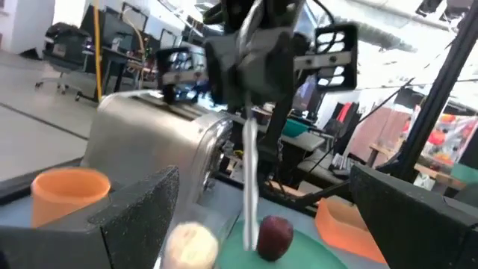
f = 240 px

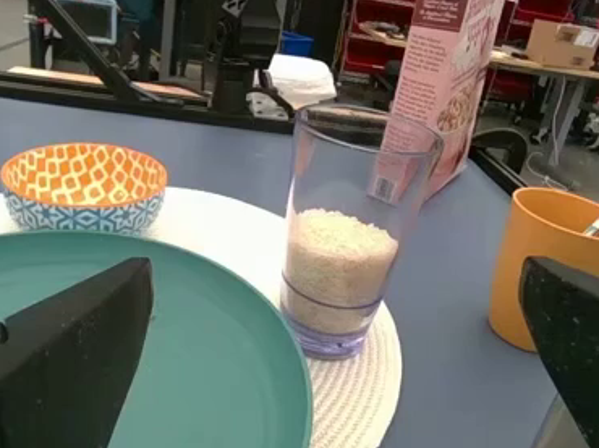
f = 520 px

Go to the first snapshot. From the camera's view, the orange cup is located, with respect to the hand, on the left.
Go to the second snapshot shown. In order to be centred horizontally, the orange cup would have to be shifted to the left.
